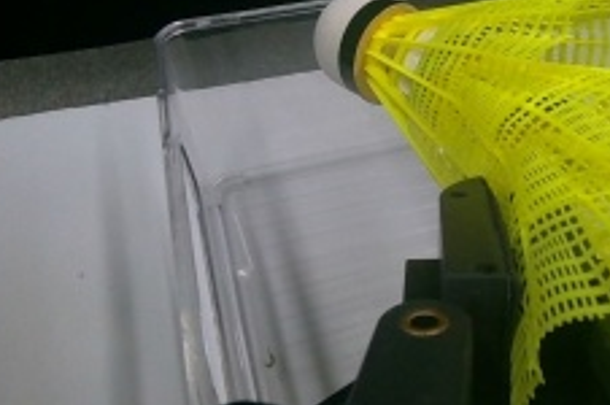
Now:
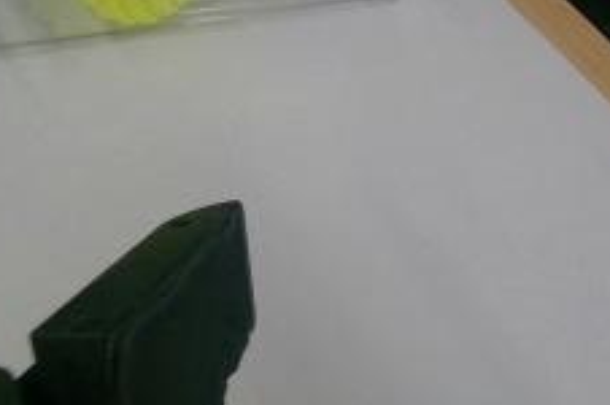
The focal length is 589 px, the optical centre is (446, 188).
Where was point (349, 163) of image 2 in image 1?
out of view
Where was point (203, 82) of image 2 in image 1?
out of view
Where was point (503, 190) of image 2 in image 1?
out of view
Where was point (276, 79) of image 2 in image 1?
out of view
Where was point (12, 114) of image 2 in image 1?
out of view
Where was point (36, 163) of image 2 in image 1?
out of view
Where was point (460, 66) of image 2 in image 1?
out of view
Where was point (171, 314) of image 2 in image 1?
on the gripper
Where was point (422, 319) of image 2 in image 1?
out of view
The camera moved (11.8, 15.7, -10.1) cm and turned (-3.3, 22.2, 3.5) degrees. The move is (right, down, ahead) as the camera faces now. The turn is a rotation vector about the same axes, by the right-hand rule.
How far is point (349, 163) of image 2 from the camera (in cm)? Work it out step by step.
Match in image 1: out of view, so can't triangulate
Depth ≈ 29.0 cm
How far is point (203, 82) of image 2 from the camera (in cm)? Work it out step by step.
Match in image 1: out of view, so can't triangulate
Depth ≈ 28.7 cm
